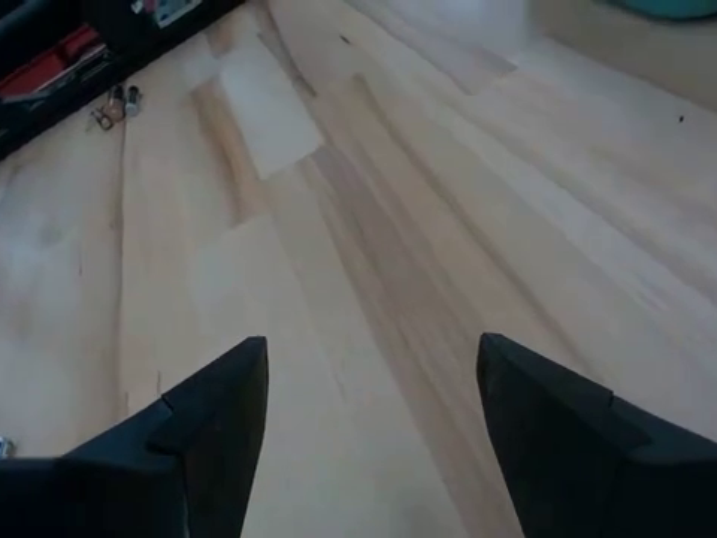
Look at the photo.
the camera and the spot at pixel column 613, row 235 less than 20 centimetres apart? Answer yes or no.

yes

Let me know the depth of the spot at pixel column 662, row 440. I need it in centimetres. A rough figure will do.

Looks like 6 centimetres.

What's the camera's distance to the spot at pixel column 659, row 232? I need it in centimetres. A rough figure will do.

Maybe 16 centimetres.

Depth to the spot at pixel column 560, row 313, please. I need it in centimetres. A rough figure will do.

Close to 15 centimetres.

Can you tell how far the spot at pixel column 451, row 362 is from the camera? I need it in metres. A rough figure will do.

Depth: 0.16 metres.

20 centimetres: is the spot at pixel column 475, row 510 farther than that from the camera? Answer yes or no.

no

